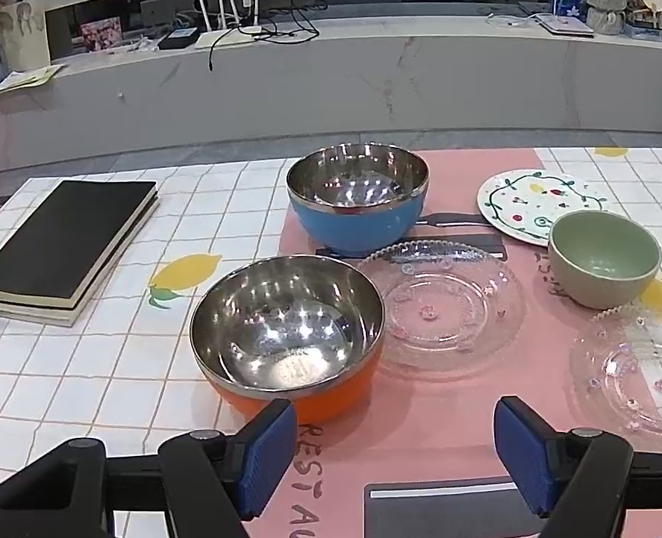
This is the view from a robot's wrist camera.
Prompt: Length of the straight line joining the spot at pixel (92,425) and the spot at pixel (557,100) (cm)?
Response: 157.3cm.

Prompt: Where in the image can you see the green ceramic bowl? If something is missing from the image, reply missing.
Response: (603,257)

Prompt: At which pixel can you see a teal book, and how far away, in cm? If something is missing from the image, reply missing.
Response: missing

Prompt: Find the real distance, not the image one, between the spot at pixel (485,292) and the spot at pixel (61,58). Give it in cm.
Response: 185.5cm.

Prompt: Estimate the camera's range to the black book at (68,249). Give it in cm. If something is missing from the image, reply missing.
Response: 52.5cm.

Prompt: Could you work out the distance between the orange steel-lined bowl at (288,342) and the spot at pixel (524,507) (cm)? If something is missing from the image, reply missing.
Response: 19.3cm.

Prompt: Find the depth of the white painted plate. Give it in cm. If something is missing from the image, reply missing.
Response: 54.6cm.

